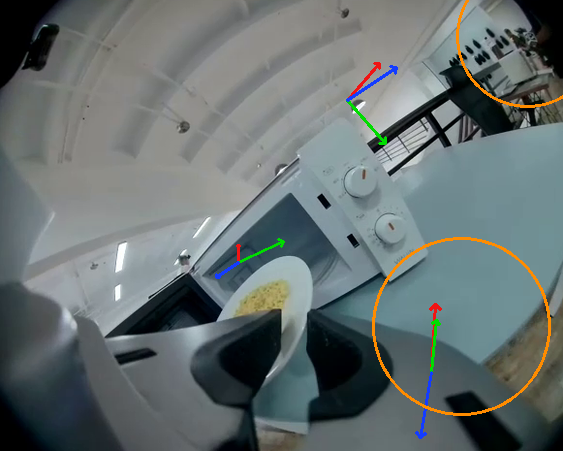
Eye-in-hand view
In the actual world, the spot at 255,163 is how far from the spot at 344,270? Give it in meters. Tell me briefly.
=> That's roughly 5.20 meters.
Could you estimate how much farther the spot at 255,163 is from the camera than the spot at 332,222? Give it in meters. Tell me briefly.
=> Just about 4.62 meters.
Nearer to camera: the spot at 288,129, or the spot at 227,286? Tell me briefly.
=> The spot at 227,286 is nearer.
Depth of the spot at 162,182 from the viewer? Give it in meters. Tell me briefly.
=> Looks like 2.34 meters.
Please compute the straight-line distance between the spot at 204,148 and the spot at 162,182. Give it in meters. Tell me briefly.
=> ~1.43 meters
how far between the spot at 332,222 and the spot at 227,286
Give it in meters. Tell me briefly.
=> About 0.33 meters.
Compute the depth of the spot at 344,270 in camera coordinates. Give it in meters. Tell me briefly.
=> Roughly 0.25 meters from the viewpoint.
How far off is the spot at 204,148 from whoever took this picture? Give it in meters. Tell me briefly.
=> Around 3.23 meters.
